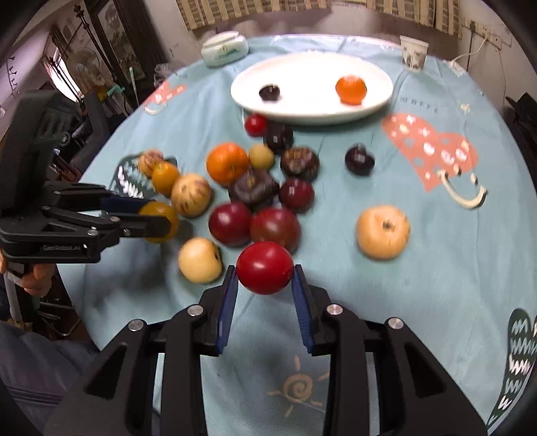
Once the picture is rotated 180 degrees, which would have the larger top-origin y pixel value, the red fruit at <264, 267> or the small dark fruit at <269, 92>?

The small dark fruit.

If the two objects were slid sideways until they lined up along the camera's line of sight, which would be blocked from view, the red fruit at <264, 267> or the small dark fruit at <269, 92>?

The small dark fruit.

